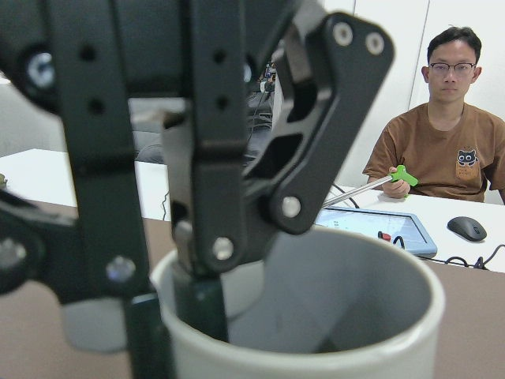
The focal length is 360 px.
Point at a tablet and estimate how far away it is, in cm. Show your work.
Pixel: (379, 225)
Edges: (330, 208), (433, 240)
Span in the image = √((433 − 330)² + (240 − 208)²) = 108 px
Real span ≈ 27.5 cm
Depth = focal length × real span / span in the image = 360 × 27.5 / 108 = 91.7 cm
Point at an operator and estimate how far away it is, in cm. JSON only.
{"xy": [445, 150], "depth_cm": 142.3}
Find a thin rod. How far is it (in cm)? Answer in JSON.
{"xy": [371, 185], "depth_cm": 113.2}
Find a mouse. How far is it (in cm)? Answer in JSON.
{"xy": [467, 229], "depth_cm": 97.3}
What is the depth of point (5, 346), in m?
0.403
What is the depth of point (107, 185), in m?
0.076
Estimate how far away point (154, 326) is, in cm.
9.0
